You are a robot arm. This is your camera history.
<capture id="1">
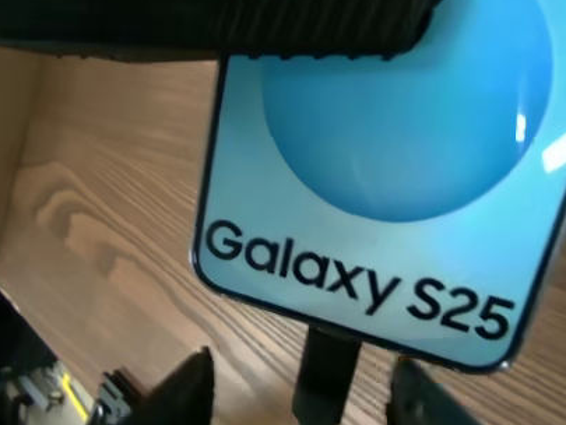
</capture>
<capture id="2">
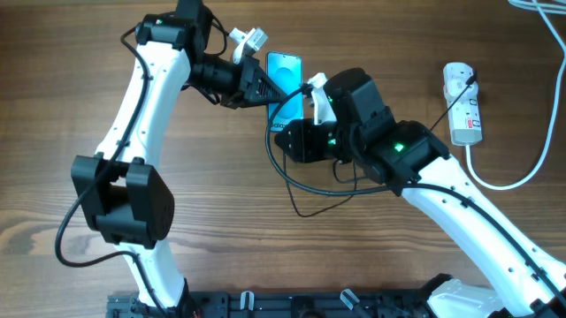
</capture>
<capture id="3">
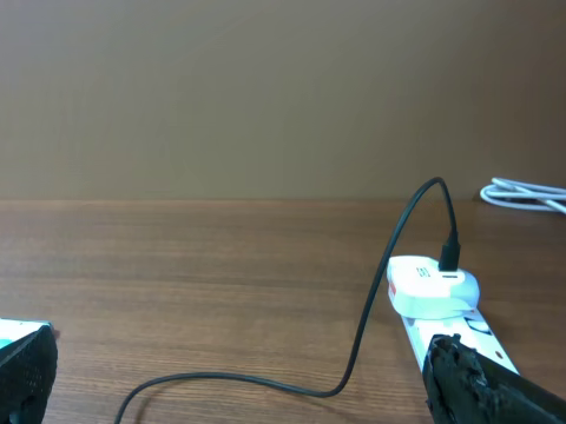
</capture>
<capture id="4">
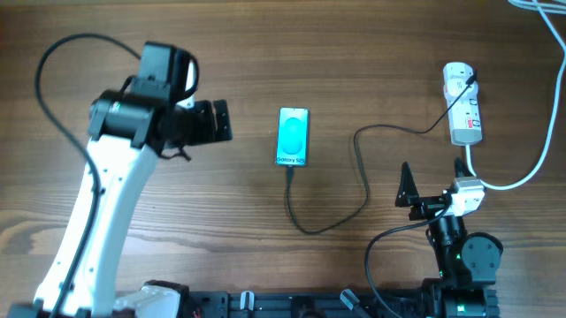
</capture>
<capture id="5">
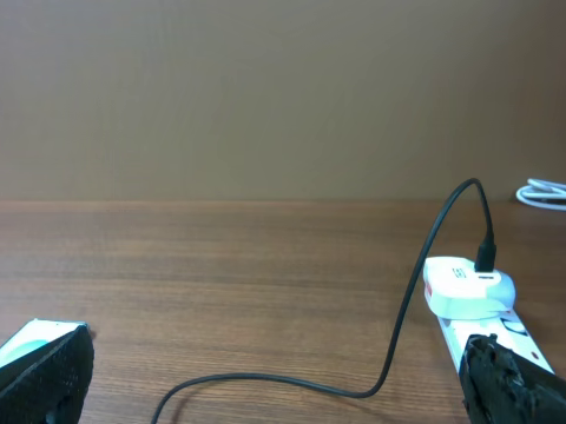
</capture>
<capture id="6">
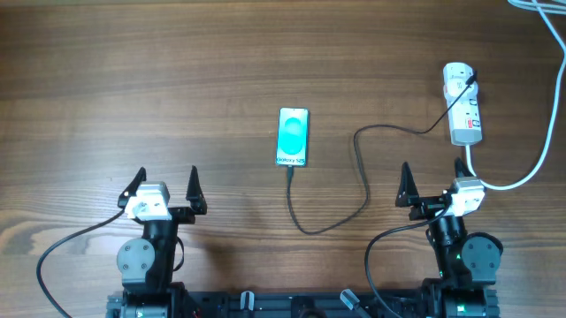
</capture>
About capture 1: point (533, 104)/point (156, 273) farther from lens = Point (156, 273).
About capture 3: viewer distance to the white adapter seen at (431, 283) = 34.3 cm.
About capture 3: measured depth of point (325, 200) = 64.3 cm.
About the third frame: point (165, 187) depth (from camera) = 63.8 cm.
